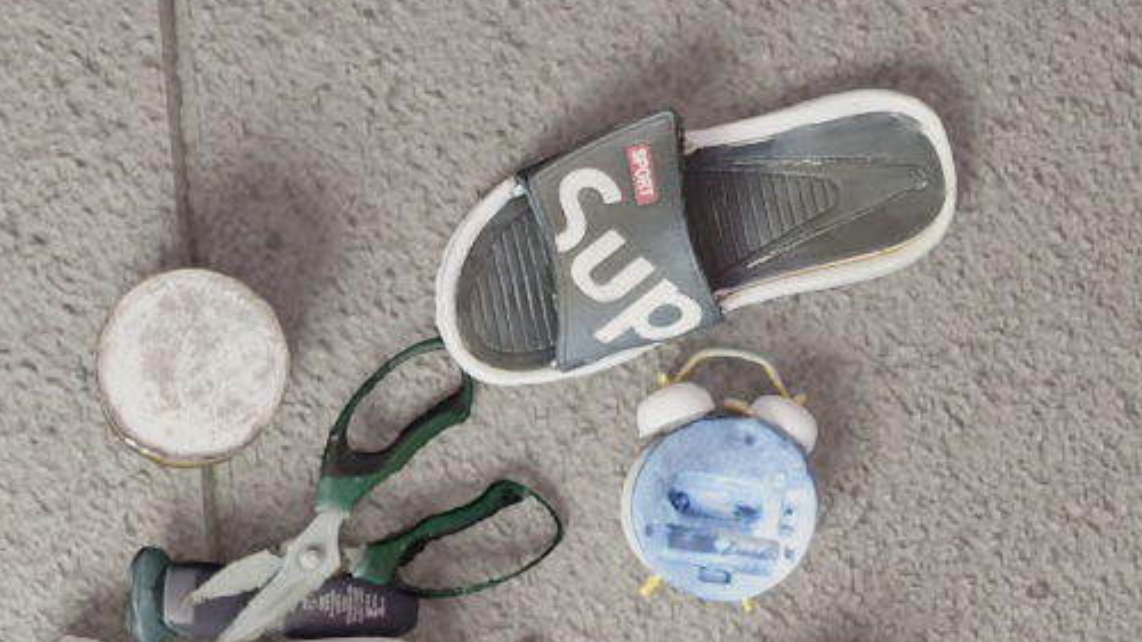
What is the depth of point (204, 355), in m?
0.949
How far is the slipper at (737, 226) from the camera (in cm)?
100.2
